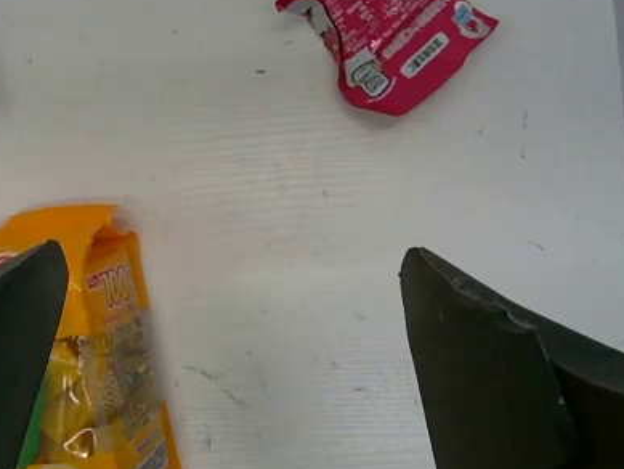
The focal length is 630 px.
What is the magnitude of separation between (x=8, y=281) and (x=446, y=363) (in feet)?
0.272

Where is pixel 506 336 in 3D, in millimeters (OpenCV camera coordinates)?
(28, 15, 95)

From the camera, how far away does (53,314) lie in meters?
0.139

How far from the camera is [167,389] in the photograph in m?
0.328

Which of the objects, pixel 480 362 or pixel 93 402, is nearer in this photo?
pixel 480 362

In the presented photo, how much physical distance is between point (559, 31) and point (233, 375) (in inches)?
9.82

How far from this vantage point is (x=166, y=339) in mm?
328

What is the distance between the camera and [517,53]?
33.6 cm

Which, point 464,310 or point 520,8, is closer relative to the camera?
point 464,310

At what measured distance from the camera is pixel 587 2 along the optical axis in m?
0.338

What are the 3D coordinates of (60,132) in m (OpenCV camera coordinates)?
(-0.136, -0.055, 0.327)

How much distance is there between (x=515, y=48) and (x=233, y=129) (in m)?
0.156

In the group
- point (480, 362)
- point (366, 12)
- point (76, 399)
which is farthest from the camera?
point (366, 12)

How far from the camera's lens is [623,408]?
0.065 m

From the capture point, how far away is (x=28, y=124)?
0.326 metres

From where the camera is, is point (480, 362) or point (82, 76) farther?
point (82, 76)

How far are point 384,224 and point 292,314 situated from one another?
67 millimetres

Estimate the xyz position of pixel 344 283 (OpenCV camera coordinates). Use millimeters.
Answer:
(16, 25, 332)

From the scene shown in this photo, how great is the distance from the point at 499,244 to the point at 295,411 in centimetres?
13.6

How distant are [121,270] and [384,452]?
162 mm

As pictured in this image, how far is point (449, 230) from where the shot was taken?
1.096 feet

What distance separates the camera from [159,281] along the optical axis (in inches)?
12.92

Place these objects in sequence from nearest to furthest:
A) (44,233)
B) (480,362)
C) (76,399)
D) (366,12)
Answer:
(480,362), (76,399), (44,233), (366,12)
